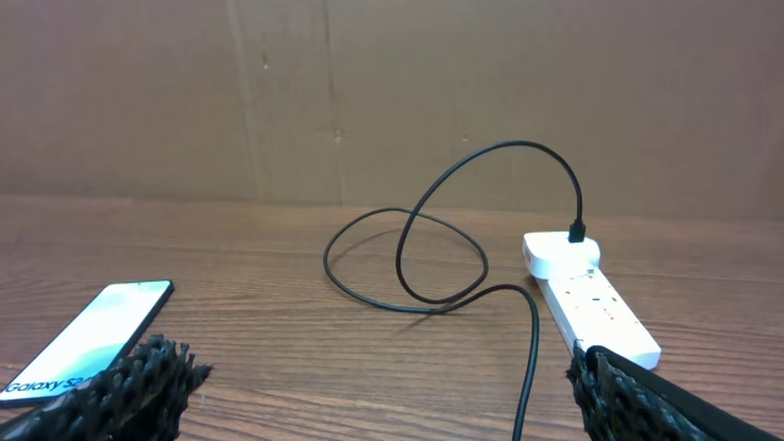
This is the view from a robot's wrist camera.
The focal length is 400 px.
<question>Put a dot at the midpoint of the white adapter and the phone: is the phone to the dot's right or left?
A) left B) right</question>
<answer>A</answer>
<question>From the camera's view, which way should the phone be slid if it is meant to get closer to the white adapter sideways: right or left?
A) left B) right</question>
<answer>B</answer>
